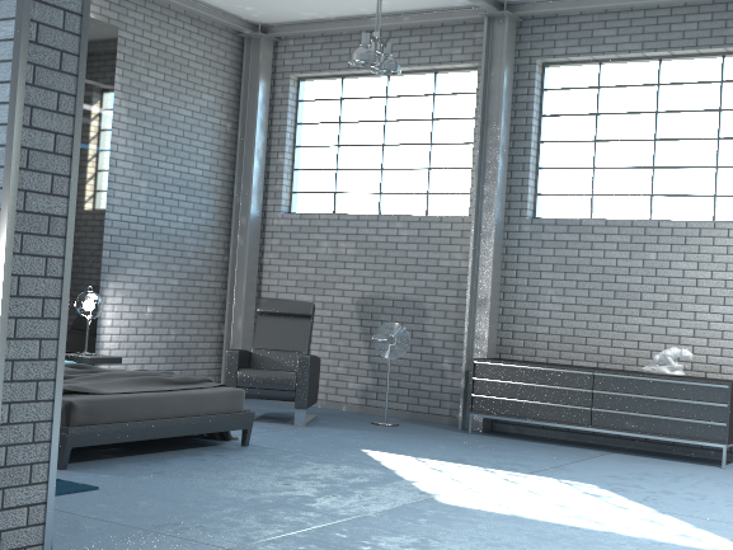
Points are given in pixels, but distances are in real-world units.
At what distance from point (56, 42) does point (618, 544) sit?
12.3ft

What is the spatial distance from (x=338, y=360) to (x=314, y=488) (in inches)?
190

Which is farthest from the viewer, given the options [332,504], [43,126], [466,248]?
[466,248]

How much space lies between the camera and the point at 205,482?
21.9 feet

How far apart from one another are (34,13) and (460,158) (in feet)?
25.4

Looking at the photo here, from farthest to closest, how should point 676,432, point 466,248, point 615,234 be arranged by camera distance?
point 466,248 → point 615,234 → point 676,432

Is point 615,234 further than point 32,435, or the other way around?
point 615,234

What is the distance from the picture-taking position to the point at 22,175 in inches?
147

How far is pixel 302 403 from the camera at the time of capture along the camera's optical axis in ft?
32.3

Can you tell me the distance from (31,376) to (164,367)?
24.7 feet

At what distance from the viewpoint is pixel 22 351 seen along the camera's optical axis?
378 cm

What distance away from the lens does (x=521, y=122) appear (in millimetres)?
10689

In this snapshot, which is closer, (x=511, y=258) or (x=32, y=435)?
(x=32, y=435)

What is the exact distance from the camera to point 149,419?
7.41 metres

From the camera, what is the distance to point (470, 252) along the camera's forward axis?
1056cm

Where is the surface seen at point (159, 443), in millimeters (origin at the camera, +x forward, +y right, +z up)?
(8138, -1506, -1228)

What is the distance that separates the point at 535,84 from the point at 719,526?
5254mm

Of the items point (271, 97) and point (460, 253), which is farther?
point (271, 97)

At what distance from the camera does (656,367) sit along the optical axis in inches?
379

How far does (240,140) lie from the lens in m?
12.0

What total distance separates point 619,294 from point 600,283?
20 centimetres

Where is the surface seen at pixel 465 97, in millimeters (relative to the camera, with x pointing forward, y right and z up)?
(11218, 979, 1764)

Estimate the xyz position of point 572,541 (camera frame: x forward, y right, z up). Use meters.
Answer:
(5.77, 1.04, -1.35)
